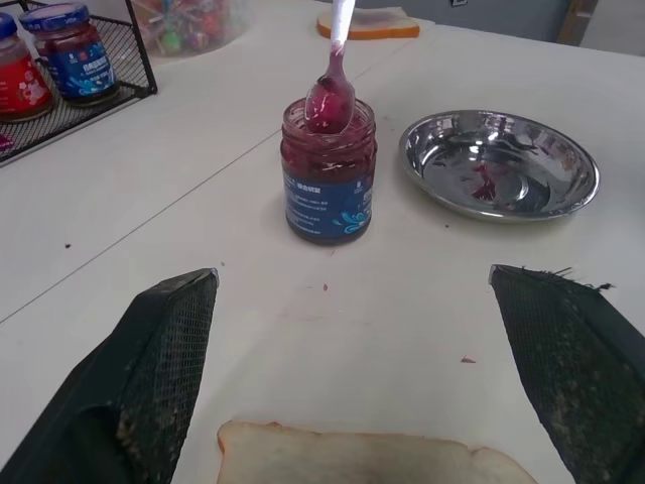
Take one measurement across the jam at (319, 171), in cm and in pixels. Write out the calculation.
Physical size ≈ 5.1 cm
Edges: (283, 171), (372, 173)
Size in pixels = sqrt((372 - 283)^2 + (173 - 171)^2) = 89 px
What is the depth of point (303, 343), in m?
0.210
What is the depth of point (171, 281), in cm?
8.6
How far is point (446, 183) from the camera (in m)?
0.304
